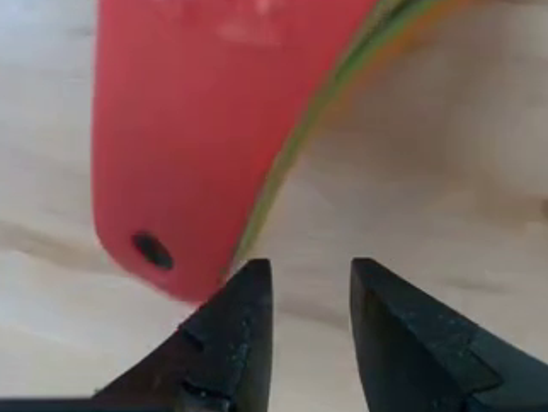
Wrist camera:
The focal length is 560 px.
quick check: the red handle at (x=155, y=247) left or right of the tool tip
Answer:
left
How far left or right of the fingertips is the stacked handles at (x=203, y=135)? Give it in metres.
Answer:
left: 0.02
